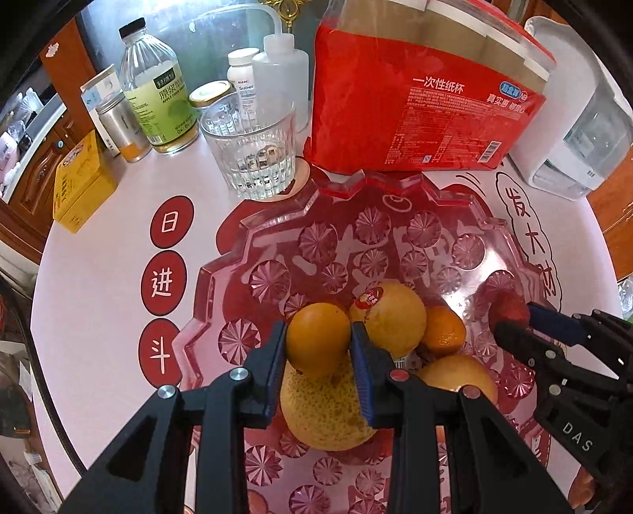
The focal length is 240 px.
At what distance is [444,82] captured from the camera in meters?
0.127

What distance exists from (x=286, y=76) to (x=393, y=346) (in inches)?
9.65

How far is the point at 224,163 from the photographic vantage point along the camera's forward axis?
182mm

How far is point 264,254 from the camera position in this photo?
0.146m

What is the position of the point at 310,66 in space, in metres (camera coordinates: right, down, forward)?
(-0.005, -0.203, 0.183)

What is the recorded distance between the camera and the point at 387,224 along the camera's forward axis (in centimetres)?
17.0

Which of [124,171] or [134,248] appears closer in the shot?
[134,248]

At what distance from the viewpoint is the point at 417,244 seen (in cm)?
17.6

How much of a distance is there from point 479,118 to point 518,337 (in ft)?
0.654

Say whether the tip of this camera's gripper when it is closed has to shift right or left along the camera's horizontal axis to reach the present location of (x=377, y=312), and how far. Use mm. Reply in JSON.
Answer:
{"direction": "right", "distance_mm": 37}

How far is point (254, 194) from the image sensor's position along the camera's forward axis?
21.9 cm

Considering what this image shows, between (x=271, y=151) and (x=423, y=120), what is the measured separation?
0.133m

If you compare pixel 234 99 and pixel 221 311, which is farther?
pixel 234 99

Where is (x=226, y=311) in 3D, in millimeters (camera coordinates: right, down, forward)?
(-50, 25, 131)

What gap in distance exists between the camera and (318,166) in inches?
9.41

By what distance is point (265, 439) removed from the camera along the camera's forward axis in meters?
0.122

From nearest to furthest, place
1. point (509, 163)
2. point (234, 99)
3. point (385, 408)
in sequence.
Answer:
point (385, 408) < point (234, 99) < point (509, 163)

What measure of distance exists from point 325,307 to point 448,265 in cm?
12.4

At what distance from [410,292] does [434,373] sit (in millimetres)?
54

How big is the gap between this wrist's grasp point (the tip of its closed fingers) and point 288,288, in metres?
0.041

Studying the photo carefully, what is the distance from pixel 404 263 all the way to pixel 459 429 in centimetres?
14.2

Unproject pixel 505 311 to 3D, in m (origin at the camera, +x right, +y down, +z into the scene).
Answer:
(0.123, 0.028, 0.120)

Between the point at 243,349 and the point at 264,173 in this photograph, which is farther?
the point at 264,173

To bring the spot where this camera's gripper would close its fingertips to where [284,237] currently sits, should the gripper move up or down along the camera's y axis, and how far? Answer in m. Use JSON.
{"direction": "up", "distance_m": 0.054}

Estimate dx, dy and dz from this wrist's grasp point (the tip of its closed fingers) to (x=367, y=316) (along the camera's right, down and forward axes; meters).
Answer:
(0.032, -0.005, 0.011)

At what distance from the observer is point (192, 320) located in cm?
11.8

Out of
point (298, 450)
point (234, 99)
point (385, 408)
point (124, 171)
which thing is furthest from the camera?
point (124, 171)
